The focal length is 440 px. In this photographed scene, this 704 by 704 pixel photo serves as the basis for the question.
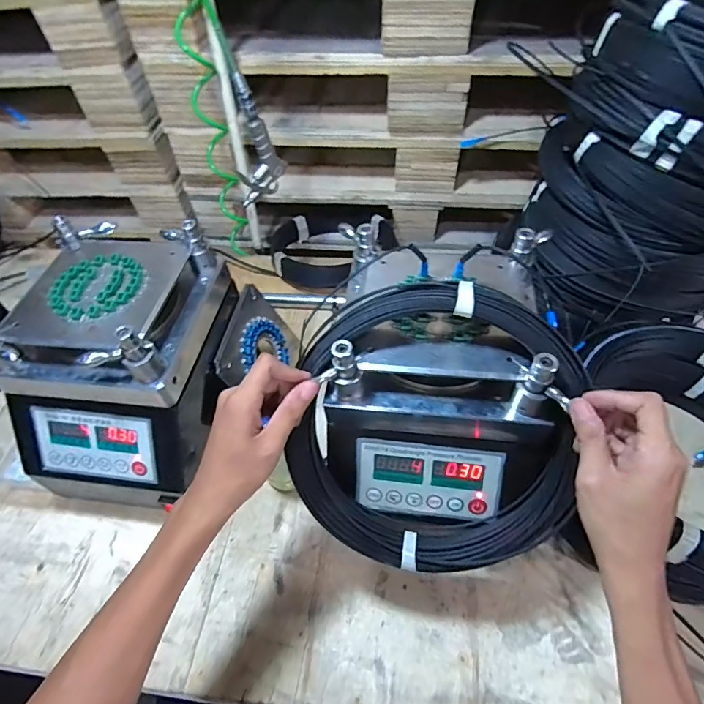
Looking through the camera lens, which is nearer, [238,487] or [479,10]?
[238,487]

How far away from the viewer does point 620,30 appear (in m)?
0.515

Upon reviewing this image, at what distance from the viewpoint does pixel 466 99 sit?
759 mm

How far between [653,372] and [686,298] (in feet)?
0.349

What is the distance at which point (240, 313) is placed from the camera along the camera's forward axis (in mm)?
642

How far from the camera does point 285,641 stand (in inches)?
20.29

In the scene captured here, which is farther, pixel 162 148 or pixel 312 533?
pixel 162 148

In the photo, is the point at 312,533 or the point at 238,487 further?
the point at 312,533

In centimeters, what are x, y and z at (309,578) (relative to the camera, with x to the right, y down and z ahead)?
(-5.4, 28.7, 55.5)

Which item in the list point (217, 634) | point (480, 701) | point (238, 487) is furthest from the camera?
point (217, 634)

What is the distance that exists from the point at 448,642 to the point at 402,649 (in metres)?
0.053

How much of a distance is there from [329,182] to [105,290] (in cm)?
61.2

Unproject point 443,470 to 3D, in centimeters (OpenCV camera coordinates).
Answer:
(9.7, 12.6, 46.6)

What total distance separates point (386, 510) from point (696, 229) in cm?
49.9

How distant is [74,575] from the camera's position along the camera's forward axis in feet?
1.886

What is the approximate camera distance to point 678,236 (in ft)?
1.773

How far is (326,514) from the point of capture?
17.87 inches

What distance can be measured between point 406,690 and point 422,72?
885 millimetres

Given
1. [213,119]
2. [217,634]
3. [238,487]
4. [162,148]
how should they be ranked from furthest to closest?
[162,148] > [213,119] > [217,634] > [238,487]

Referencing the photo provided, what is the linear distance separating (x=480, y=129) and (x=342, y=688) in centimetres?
87.3

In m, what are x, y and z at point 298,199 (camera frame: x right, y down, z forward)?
(-0.118, -0.334, 0.960)

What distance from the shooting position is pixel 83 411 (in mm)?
515

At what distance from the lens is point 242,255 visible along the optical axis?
39.97 inches
